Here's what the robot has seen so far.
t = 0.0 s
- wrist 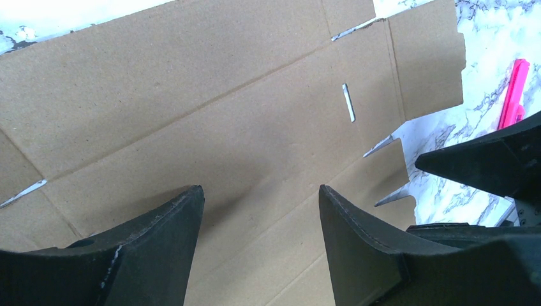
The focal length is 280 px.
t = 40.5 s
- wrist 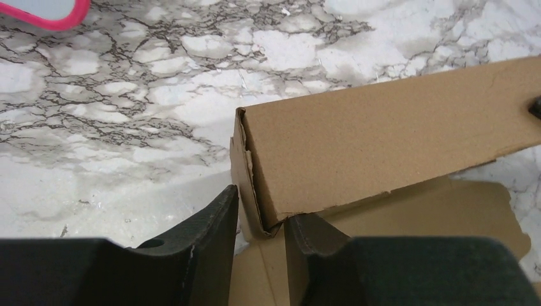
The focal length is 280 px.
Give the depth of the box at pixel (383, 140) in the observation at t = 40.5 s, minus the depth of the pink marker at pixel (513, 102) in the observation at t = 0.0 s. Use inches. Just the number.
-8.7

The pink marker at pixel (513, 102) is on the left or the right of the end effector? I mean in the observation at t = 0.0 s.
right

